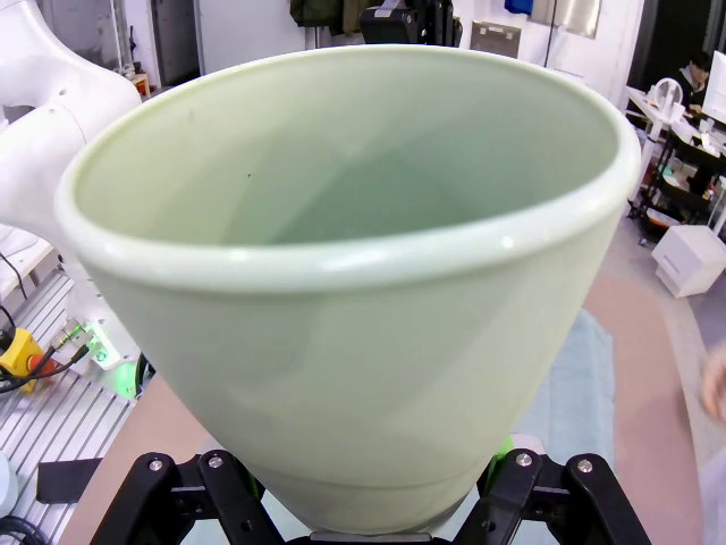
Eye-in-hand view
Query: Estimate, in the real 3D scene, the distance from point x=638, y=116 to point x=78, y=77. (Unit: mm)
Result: 3046 mm.
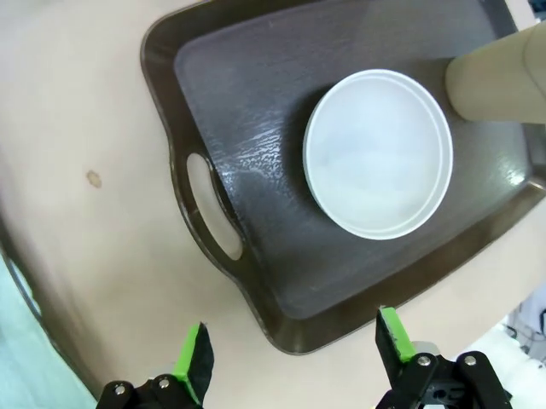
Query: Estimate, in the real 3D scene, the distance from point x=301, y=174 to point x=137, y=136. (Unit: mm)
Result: 131 mm.
